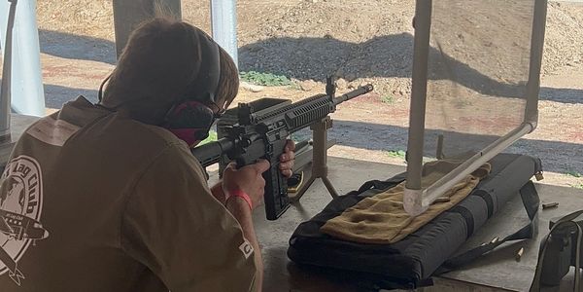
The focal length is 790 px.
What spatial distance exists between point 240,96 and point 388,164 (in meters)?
4.39

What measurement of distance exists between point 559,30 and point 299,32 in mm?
2599

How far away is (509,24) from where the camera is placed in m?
1.65

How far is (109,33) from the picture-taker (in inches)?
349

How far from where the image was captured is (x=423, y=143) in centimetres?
125

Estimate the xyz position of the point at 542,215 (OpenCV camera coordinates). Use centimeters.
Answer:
(57, 16, 178)

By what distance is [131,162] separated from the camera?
1.09 m

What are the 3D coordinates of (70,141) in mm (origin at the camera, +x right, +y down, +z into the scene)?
(-320, -6, 1144)

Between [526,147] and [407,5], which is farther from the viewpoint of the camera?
[407,5]

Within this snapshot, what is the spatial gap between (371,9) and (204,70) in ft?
23.0

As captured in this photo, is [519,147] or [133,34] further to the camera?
[519,147]

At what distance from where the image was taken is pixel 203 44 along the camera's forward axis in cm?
122

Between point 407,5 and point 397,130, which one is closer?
point 397,130

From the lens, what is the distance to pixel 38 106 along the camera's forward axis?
349 centimetres

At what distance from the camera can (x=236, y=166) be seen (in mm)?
1487

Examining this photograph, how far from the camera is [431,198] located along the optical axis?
50.8 inches

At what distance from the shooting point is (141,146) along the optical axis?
3.63 feet

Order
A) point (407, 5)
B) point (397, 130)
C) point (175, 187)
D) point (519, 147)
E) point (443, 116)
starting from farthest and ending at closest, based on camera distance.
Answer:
point (407, 5), point (397, 130), point (519, 147), point (443, 116), point (175, 187)

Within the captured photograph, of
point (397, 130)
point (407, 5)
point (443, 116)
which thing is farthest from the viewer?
point (407, 5)

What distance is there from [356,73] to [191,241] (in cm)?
621

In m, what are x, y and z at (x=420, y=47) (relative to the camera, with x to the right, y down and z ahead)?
(0.20, -0.15, 1.21)

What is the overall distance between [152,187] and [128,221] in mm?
56

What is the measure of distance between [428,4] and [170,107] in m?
0.42
